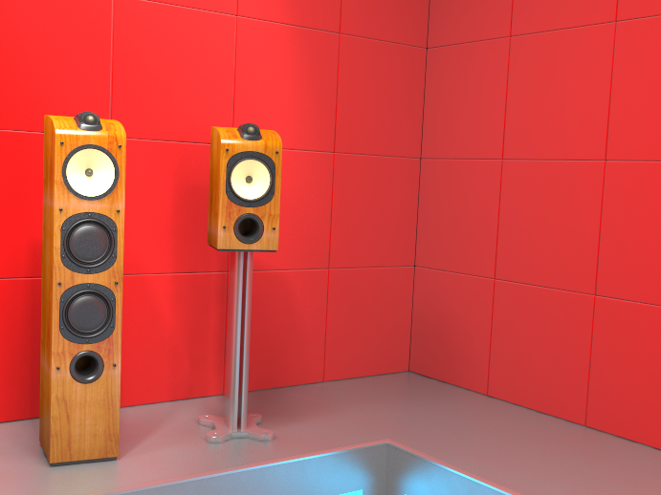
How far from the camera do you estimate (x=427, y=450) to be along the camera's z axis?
9.27 feet

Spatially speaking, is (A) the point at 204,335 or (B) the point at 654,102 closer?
(B) the point at 654,102

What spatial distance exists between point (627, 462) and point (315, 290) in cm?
144

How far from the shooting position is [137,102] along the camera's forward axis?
308 centimetres

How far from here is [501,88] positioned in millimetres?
3526

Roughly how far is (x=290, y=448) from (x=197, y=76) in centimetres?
143

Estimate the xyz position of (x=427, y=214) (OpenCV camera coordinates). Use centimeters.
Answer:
(44, -15, 389)

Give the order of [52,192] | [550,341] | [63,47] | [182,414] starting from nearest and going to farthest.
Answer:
[52,192] → [63,47] → [182,414] → [550,341]

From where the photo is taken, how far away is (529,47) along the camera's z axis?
341cm

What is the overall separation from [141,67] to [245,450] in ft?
4.65

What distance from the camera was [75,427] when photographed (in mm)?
2511

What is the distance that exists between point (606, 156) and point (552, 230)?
366mm

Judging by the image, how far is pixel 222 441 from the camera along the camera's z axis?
2.80 m

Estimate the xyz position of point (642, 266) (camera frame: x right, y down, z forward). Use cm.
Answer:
(110, 7, 301)

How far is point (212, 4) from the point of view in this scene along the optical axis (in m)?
3.23

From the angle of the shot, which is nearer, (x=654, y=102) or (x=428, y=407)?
(x=654, y=102)

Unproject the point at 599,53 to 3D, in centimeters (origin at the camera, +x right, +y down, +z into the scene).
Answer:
(99, -71, 314)

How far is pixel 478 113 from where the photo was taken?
3631 millimetres

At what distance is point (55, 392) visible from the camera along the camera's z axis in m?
2.47

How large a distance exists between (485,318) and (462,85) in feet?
3.33

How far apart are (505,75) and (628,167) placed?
28.2 inches

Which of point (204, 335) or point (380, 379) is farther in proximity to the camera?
point (380, 379)

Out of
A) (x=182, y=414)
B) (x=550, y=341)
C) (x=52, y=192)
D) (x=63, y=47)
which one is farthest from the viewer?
(x=550, y=341)
